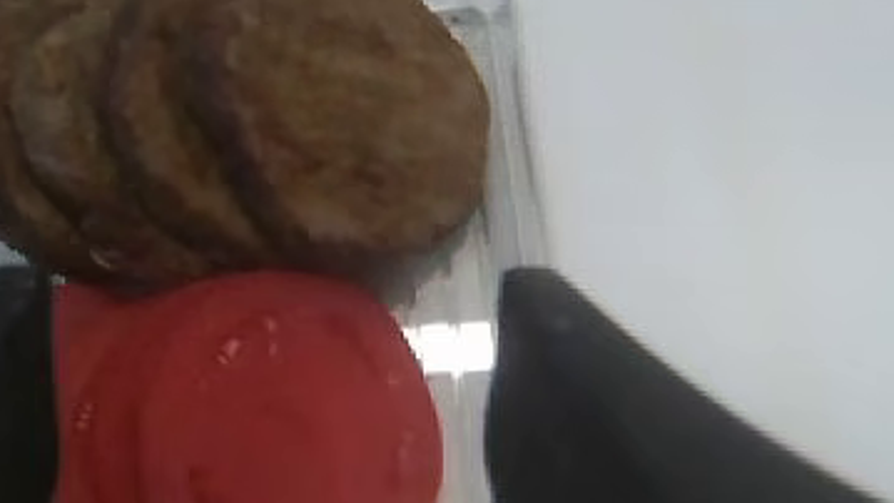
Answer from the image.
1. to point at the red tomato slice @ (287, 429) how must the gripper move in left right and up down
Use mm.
4 right, then 112 down
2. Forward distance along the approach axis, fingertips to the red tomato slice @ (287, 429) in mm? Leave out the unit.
139
